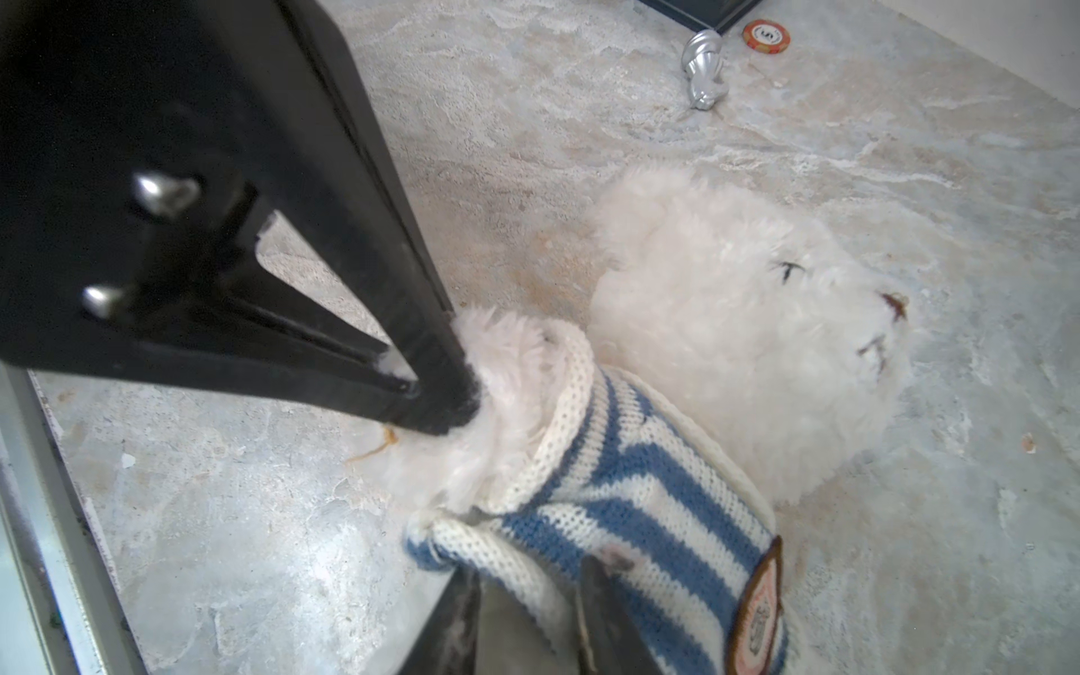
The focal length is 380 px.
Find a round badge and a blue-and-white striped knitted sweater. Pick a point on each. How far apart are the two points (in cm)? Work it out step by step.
Round badge: pixel (766, 36), depth ≈ 33.1 cm
Blue-and-white striped knitted sweater: pixel (631, 495), depth ≈ 9.2 cm
Gap in the image plane ≈ 35.1 cm
Depth gap = 33.1 - 9.2 = 23.9 cm
Distance = √(gap in the image plane² + depth gap²) = √(35.1² + 23.9²) = 42.5 cm
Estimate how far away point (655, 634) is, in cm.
8.9
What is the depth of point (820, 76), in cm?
31.8
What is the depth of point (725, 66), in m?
0.321
